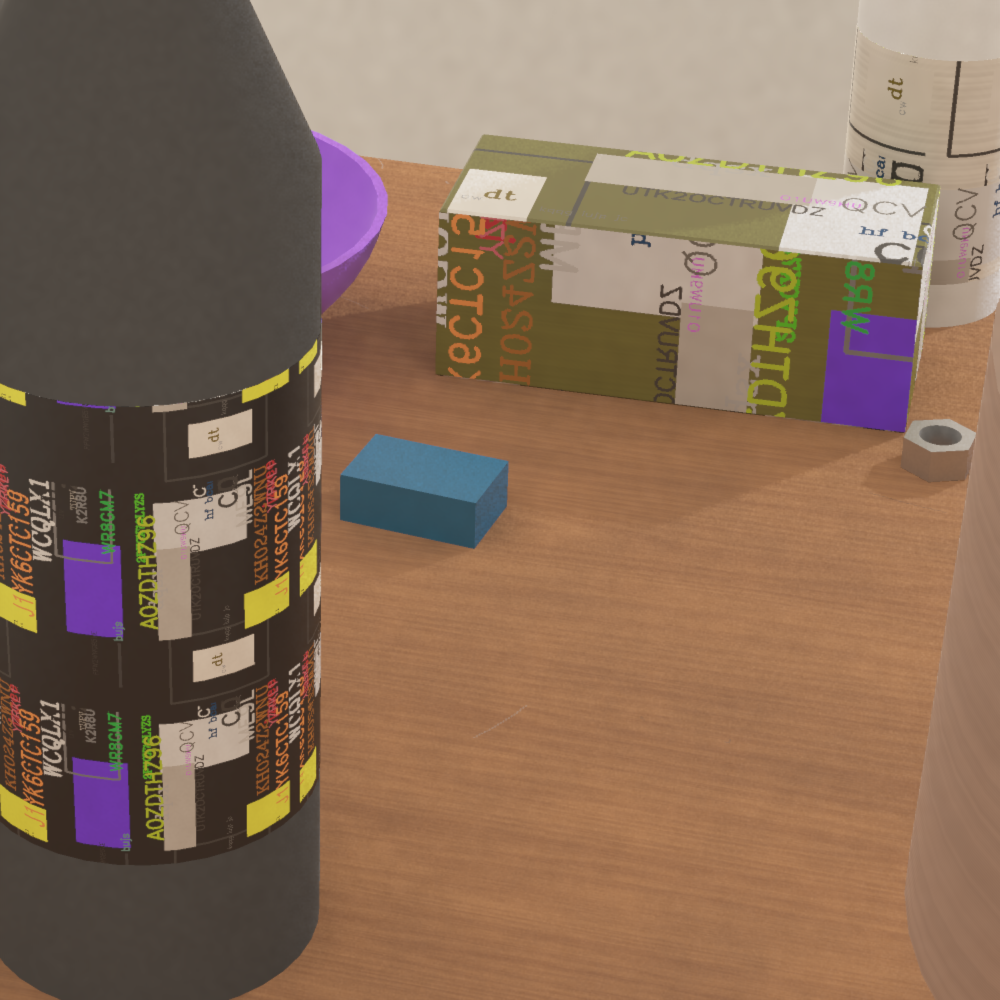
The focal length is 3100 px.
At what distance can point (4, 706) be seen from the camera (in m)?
0.651

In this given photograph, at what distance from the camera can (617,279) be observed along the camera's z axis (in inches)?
36.15

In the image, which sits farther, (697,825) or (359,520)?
(359,520)

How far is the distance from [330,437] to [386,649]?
11.7cm

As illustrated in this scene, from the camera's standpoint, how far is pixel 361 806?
0.748m

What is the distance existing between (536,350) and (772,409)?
7.3 centimetres

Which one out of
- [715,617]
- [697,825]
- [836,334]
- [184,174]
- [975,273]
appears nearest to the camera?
[184,174]

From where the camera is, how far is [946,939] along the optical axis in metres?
0.389

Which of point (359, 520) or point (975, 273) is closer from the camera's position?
point (359, 520)

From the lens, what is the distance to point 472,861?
0.730 metres

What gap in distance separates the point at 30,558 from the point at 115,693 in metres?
0.034

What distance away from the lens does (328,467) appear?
0.895 metres

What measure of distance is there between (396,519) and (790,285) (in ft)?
0.461

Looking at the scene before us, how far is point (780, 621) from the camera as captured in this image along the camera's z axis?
0.828m

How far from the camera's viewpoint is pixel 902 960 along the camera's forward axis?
0.702 meters

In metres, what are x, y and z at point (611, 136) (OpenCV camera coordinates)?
(0.050, -0.162, 1.382)

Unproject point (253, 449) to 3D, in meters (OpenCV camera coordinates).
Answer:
(-0.049, -0.010, 0.620)
